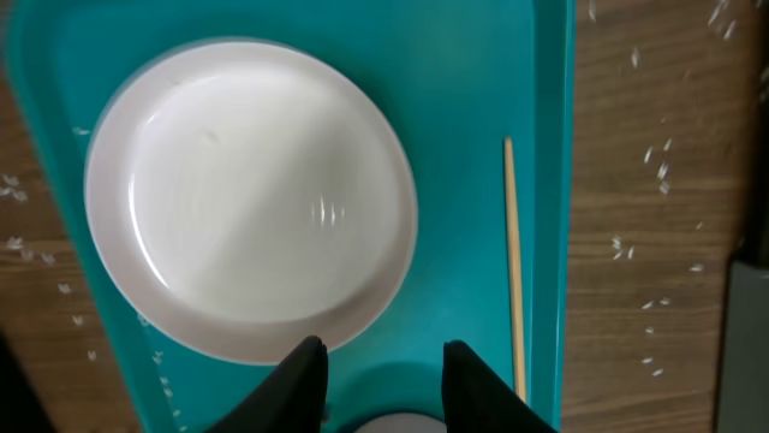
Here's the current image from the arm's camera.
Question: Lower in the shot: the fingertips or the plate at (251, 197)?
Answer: the fingertips

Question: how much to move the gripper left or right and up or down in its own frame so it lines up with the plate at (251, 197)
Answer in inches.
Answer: 3 inches left and 1 inch down

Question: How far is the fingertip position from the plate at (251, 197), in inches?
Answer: about 7 inches

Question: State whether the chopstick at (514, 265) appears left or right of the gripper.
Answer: right

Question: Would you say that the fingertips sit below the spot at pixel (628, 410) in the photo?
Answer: no

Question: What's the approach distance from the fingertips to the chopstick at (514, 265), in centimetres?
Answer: about 14 centimetres

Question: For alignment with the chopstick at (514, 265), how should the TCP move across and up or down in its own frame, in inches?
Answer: 3 inches right and 3 inches down

